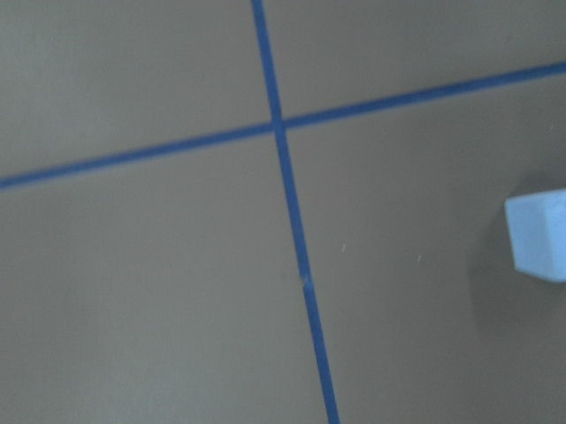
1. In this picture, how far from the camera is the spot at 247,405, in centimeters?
The spot at 247,405 sits about 36 cm away.
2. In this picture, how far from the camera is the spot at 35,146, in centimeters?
The spot at 35,146 sits about 36 cm away.
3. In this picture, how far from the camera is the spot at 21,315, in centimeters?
The spot at 21,315 sits about 37 cm away.
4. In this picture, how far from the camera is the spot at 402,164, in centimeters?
The spot at 402,164 sits about 35 cm away.
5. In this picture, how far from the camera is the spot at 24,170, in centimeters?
The spot at 24,170 sits about 36 cm away.
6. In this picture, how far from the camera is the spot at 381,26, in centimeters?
The spot at 381,26 sits about 34 cm away.
